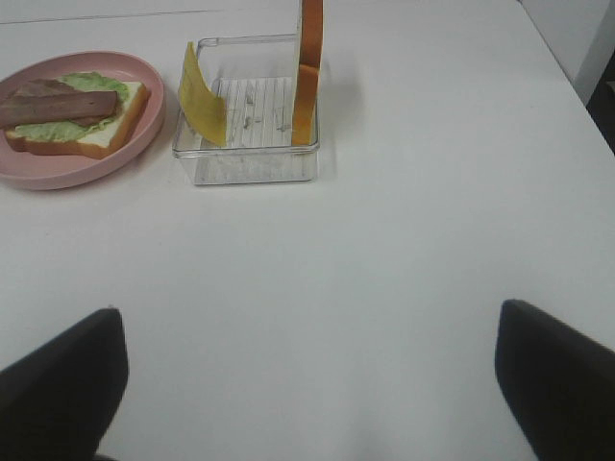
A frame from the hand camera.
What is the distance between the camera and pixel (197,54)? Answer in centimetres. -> 53.6
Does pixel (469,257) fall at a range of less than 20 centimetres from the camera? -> No
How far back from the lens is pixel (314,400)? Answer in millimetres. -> 329
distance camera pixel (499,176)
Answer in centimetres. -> 44.9
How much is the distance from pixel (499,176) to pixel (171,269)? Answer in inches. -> 12.1
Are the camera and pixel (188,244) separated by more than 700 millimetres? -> No
